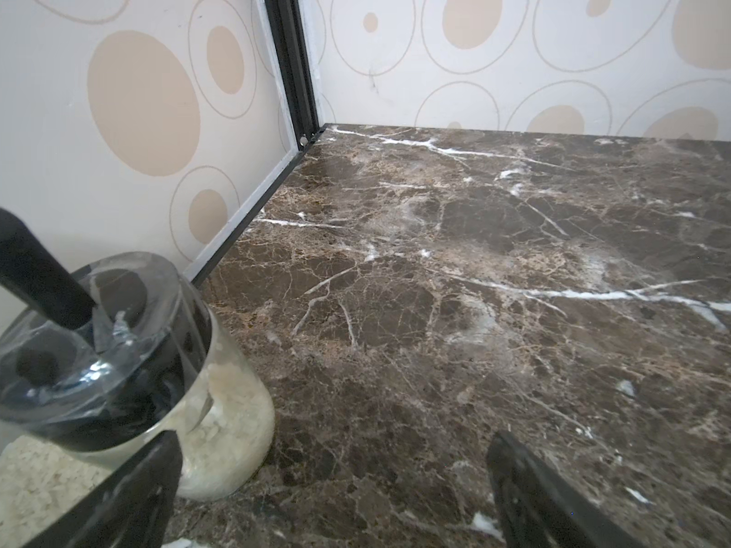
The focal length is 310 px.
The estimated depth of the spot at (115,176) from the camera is 23.1 centimeters.
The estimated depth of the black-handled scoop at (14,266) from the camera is 6.9 centimeters.
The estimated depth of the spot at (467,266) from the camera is 24.1 centimeters.
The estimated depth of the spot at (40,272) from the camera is 7.4 centimeters.
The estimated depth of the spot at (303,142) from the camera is 46.7 centimeters.
